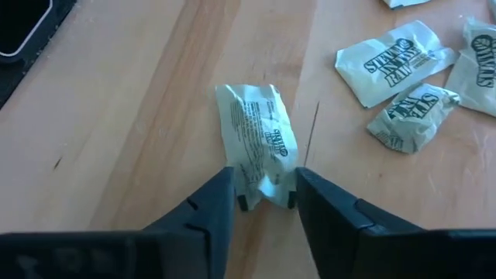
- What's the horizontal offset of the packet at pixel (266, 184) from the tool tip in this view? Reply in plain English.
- For the packet: 0.2 cm left.
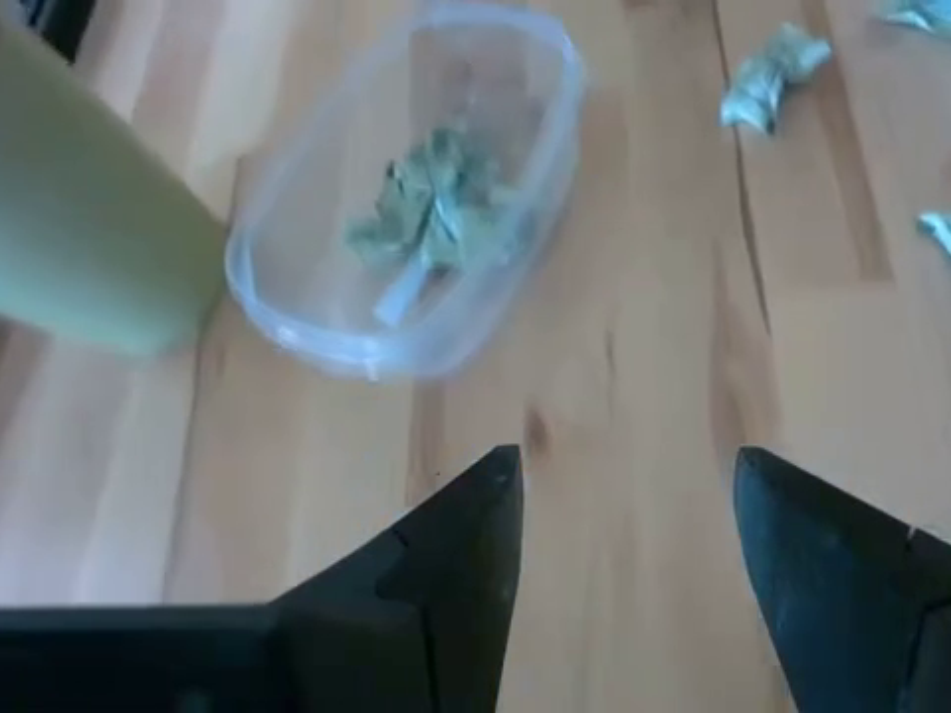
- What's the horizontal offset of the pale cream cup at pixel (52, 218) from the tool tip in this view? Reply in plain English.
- For the pale cream cup at pixel (52, 218): 17.9 cm left.
